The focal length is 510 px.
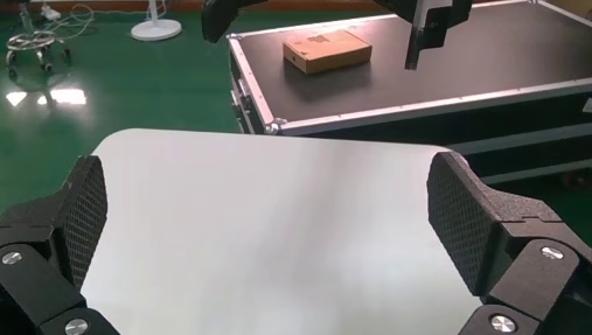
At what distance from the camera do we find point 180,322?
53.0cm

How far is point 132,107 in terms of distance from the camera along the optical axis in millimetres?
2506

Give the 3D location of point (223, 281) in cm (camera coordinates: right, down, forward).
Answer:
(-8.3, 13.0, 57.9)

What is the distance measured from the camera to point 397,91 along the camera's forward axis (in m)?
1.494

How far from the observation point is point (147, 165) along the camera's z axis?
74.5 cm

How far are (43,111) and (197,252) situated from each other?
2167 millimetres

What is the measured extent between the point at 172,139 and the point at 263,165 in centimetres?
15.9

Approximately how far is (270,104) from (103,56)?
76.18 inches

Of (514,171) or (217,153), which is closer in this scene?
(217,153)

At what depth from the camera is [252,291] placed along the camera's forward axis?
22.52 inches

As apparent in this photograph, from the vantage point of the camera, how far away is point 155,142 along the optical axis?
31.15 inches

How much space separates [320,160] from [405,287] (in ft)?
0.839

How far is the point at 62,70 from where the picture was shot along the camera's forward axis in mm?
2784

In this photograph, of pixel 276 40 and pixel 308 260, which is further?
pixel 276 40

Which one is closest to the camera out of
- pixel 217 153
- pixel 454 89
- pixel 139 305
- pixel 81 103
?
pixel 139 305

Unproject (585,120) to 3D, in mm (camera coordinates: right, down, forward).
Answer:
(838, -139, 1582)

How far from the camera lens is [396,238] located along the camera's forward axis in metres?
0.653

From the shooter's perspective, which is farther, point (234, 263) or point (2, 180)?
point (2, 180)

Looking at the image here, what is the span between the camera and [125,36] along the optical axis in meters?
3.242

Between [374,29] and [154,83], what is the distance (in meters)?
1.361

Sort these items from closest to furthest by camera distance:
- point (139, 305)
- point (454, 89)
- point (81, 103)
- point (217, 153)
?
point (139, 305), point (217, 153), point (454, 89), point (81, 103)

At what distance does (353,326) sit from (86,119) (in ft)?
7.093

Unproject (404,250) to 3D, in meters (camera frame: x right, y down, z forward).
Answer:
(0.128, 0.099, 0.638)
